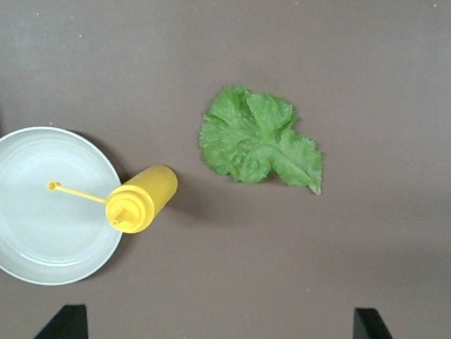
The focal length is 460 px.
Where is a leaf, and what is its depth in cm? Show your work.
Pixel: (249, 139)
Edges: (201, 128), (316, 145)
Size in pixels = √((316 - 201)² + (145 - 128)²) = 116 px
Physical size ≈ 14.2 cm
Depth = focal length · physical size / size in pixels = 460 · 14.2 / 116 = 56.3 cm
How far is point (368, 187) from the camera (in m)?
0.571
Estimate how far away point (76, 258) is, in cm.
57.5
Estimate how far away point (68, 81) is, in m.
0.561
